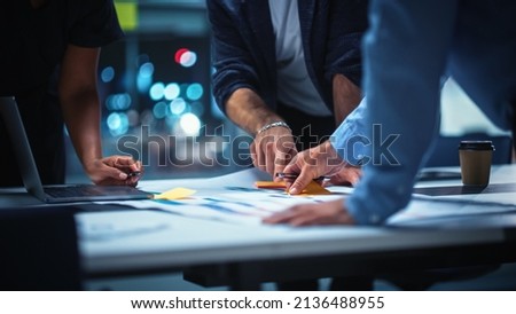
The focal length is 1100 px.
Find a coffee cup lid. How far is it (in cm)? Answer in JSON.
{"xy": [476, 146], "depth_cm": 280.0}
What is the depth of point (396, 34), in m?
2.023
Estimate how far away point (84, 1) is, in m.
2.962
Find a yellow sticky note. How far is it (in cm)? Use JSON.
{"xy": [174, 194], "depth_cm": 262.1}
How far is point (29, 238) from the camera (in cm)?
218.0
